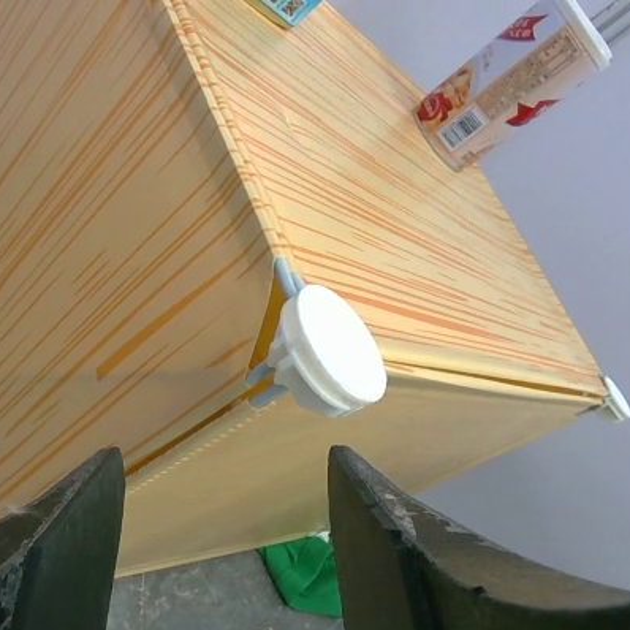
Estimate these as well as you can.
> Would the white-lidded can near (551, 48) remain out ahead of the end effector after it moves 100 mm forward? (yes/no)
Yes
> Euclidean distance, fingertips → the wooden box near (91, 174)? Tell me briefly.
About 144 mm straight-line.
> Should you shift left or right to be lined up with the white-lidded can? Tell me briefly.
right
